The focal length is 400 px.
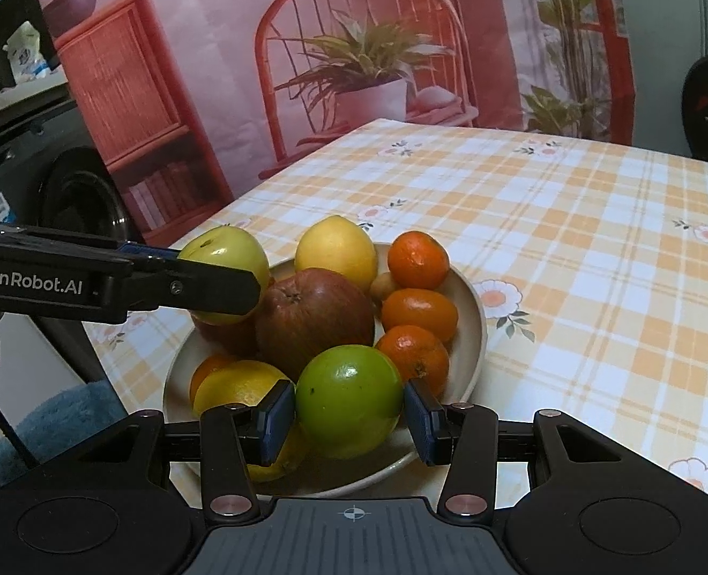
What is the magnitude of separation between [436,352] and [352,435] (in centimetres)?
6.9

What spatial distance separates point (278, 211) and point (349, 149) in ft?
0.61

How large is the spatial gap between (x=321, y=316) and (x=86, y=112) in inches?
27.20

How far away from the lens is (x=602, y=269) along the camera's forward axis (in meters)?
0.24

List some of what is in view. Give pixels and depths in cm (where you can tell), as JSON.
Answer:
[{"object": "darker green apple", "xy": [349, 402], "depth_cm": 12.8}, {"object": "orange", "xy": [206, 371]}, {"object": "red printed backdrop", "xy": [314, 38], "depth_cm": 61.3}, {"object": "brown-red apple", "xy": [314, 330], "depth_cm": 19.5}, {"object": "lemon", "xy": [336, 249], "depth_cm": 24.9}]

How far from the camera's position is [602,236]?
0.879ft

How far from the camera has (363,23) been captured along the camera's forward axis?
0.61 meters

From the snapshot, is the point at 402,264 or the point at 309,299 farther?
the point at 402,264

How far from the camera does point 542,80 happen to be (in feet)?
2.40

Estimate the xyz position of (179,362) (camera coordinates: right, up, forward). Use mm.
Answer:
(-115, -49, 243)

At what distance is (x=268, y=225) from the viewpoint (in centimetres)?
43.5

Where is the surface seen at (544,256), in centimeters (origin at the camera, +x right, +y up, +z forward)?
(14.0, 2.3, 27.1)

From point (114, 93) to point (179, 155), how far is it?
0.590ft

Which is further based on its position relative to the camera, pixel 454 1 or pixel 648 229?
pixel 454 1

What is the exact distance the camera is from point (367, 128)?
2.154ft

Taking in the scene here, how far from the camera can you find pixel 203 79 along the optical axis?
1.987ft

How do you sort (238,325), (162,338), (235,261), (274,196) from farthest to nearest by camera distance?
(274,196)
(162,338)
(238,325)
(235,261)

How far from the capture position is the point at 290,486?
175 mm
